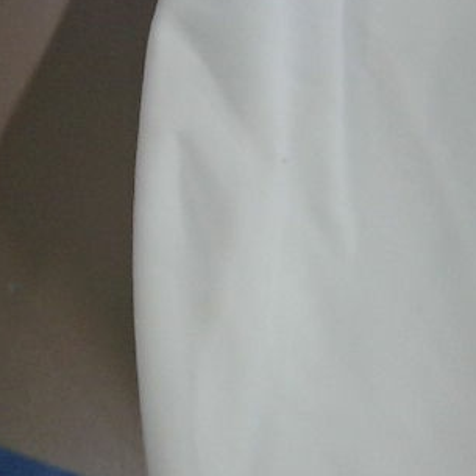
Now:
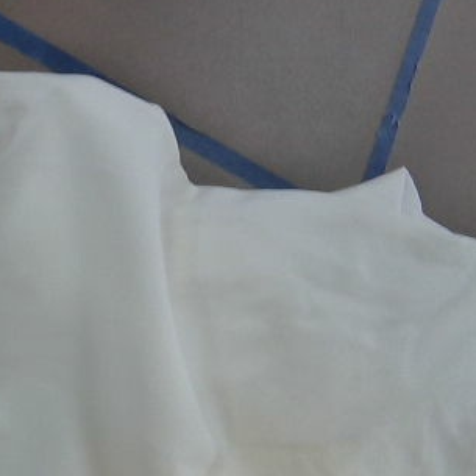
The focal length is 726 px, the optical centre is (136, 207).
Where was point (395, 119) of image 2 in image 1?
out of view
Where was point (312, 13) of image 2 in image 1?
out of view
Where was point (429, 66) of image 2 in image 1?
out of view
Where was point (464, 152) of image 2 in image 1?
out of view
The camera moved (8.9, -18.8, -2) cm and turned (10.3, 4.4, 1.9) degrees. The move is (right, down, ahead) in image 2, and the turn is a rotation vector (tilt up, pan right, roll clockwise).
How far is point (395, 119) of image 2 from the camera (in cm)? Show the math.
Same point in image 1: out of view, so can't triangulate
Estimated depth ≈ 35.8 cm
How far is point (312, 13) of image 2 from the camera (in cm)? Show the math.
Same point in image 1: out of view, so can't triangulate
Estimated depth ≈ 34.9 cm
